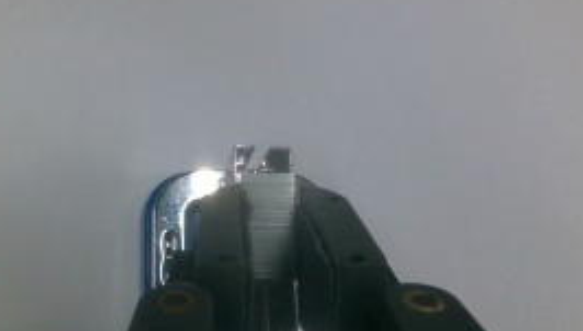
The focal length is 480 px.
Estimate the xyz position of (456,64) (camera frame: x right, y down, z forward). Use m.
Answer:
(0.065, -0.040, 0.204)

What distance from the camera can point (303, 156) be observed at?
0.168 m

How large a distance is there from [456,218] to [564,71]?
91 millimetres

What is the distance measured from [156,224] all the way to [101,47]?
0.076 metres

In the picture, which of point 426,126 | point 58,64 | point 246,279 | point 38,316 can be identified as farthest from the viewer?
point 426,126

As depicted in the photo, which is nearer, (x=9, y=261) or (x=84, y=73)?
(x=9, y=261)

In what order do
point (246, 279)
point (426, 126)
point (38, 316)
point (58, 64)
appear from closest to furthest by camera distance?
point (246, 279) → point (38, 316) → point (58, 64) → point (426, 126)

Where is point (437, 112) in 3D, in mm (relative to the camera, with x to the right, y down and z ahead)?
(54, -20, 191)

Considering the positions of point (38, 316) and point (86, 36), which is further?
point (86, 36)

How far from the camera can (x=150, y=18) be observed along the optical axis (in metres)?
0.175

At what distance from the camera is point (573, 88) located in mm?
215

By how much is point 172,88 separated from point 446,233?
0.351 feet

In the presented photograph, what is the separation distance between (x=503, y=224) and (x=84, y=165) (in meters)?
0.145

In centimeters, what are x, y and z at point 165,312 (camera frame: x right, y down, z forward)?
(-1.8, 2.1, 6.4)

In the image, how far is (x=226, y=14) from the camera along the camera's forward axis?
7.28 inches

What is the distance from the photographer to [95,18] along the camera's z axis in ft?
0.554

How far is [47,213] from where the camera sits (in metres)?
0.136

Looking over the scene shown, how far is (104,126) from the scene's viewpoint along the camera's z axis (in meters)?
0.153

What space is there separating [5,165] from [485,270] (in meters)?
0.161

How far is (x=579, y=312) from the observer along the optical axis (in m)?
0.171

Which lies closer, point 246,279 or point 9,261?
point 246,279

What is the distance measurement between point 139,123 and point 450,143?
11.4cm

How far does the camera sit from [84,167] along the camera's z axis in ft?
0.476
